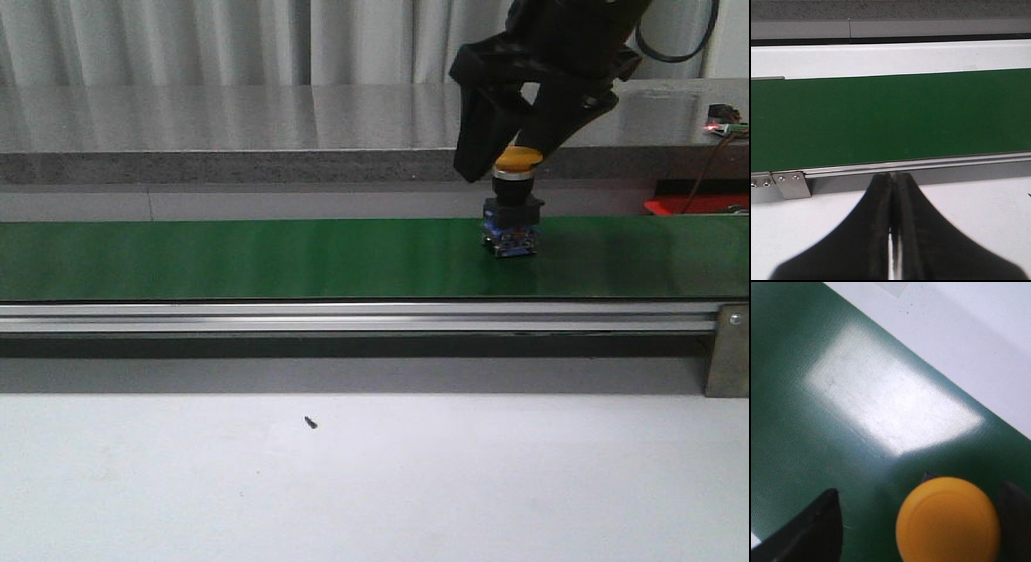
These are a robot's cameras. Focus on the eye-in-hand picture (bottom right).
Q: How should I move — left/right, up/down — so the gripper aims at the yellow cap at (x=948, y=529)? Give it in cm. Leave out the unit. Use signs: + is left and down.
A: -0.8, 0.1
